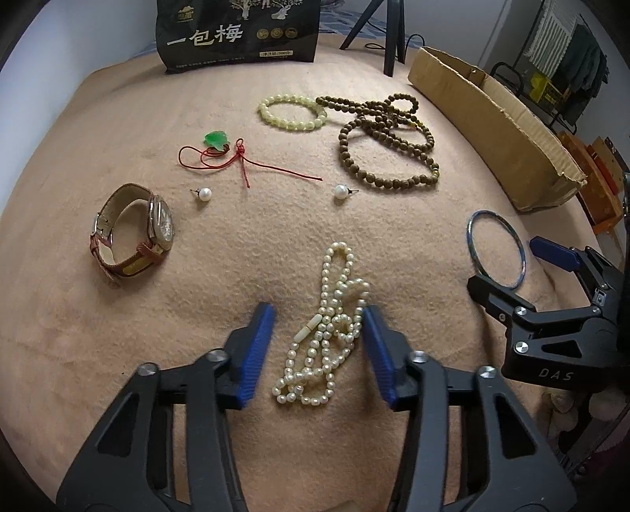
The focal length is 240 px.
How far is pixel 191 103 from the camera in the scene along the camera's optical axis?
0.193 meters

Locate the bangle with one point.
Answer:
(497, 248)

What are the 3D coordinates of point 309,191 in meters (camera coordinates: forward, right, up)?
(0.150, -0.004, 0.036)

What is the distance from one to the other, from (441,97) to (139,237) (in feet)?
1.085

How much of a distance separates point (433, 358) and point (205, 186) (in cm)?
15.6

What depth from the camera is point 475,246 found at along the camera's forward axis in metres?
0.147

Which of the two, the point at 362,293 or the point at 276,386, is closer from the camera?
the point at 276,386

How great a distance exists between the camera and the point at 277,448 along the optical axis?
84 mm

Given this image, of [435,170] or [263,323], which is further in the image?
[435,170]

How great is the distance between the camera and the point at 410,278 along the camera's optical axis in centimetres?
13.0

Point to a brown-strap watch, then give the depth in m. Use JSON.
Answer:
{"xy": [132, 232], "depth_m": 0.122}

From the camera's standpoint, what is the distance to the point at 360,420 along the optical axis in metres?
0.094

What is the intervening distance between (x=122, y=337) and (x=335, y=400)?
0.383ft

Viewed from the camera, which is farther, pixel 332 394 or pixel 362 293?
pixel 362 293

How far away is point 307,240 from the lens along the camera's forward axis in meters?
0.133

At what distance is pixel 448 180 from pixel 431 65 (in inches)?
6.95

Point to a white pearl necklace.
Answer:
(325, 334)

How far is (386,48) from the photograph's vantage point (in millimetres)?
269

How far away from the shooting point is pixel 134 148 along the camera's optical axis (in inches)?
6.17

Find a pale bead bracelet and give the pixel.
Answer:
[291, 111]

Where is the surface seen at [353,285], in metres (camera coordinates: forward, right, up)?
(0.124, 0.020, -0.019)
